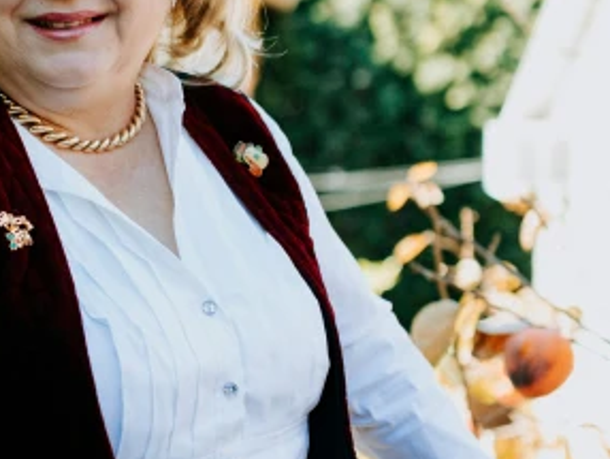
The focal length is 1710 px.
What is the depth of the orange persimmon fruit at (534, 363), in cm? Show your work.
Edges: (533, 327), (533, 399)
Physical size ≈ 7.2 cm
Apparent size = 399 - 327 = 72 px
Depth = focal length × physical size / apparent size = 1710 × 7.2 / 72 = 171.0 cm
